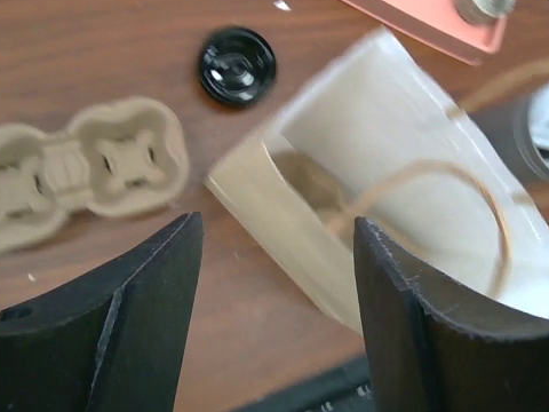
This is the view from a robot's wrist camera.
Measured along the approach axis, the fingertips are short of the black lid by 334 mm.
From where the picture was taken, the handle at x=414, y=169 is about 366 mm away.
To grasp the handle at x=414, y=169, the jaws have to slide right.
